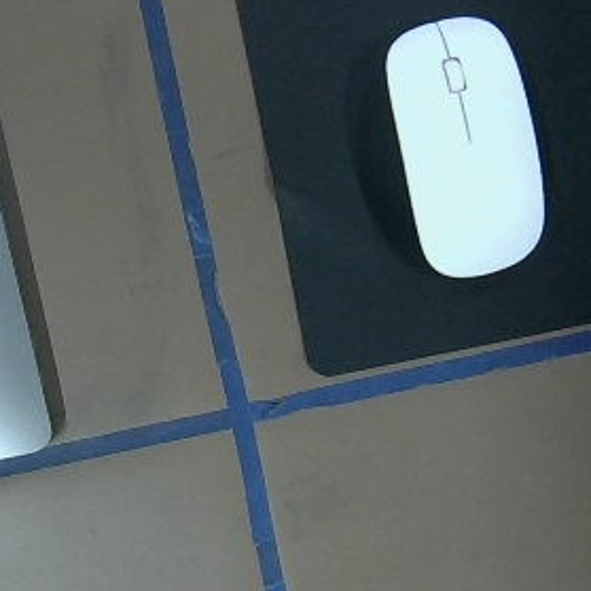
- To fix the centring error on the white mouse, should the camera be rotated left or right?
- right
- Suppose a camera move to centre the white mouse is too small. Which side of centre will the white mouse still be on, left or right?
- right
